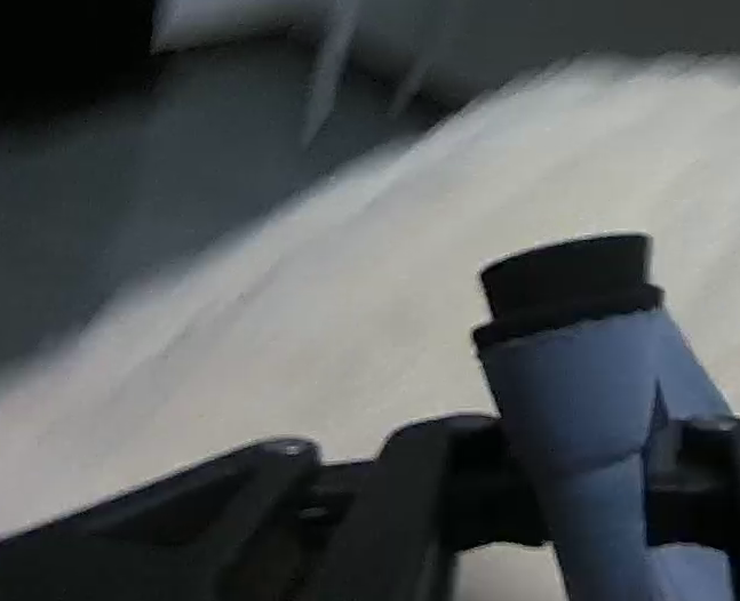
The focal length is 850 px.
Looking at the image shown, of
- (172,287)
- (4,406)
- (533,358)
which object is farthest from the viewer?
(172,287)

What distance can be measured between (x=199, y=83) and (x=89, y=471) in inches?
66.97

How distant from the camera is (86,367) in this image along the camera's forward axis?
272 millimetres

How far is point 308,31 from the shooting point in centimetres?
213.8

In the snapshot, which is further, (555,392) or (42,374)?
(42,374)

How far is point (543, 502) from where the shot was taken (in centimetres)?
9.6

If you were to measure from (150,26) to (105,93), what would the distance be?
160 mm

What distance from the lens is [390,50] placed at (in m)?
1.96

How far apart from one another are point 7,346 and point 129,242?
0.31 meters

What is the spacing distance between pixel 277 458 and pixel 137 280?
1156 millimetres

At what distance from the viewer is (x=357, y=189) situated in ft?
1.28

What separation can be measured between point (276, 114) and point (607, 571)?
1.75 meters

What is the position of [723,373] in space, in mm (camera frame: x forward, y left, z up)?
(348, -152, -34)

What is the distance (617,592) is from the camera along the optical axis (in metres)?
0.09

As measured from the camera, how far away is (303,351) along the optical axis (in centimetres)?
29.7

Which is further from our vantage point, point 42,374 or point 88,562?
point 42,374

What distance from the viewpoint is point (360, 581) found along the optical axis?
69 mm

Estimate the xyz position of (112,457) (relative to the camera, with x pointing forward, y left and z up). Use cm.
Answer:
(24.0, 7.7, -4.6)

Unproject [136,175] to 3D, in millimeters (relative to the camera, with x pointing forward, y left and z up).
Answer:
(1450, 415, 204)

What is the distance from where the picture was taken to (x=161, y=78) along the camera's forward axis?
1800 mm

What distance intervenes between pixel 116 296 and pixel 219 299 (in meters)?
0.91

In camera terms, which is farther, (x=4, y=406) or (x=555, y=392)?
(x=4, y=406)

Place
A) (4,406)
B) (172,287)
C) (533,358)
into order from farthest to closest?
(172,287), (4,406), (533,358)
